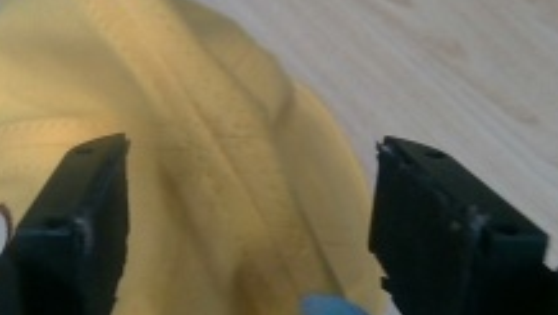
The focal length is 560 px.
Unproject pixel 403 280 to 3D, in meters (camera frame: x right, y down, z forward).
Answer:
(0.020, 0.020, 0.095)

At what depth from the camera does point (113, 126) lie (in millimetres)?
123

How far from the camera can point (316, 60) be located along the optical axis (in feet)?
0.898

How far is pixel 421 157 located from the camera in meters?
0.096

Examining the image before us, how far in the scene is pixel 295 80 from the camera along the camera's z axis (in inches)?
10.53

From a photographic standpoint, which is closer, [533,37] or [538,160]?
[538,160]

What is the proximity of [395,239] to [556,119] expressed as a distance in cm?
23.5

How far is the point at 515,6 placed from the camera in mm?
313

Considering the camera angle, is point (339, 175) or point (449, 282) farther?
point (339, 175)

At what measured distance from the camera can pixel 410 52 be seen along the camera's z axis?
0.946ft

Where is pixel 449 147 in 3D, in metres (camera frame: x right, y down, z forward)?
(0.079, -0.005, 0.279)

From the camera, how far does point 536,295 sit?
76 mm

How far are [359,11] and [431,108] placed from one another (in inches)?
2.36

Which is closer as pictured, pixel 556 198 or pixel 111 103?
pixel 111 103

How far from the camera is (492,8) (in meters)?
0.308

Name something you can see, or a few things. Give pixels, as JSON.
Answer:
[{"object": "yellow crown", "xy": [218, 234]}]

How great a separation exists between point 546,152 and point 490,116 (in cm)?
3.2

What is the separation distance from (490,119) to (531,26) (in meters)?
0.061
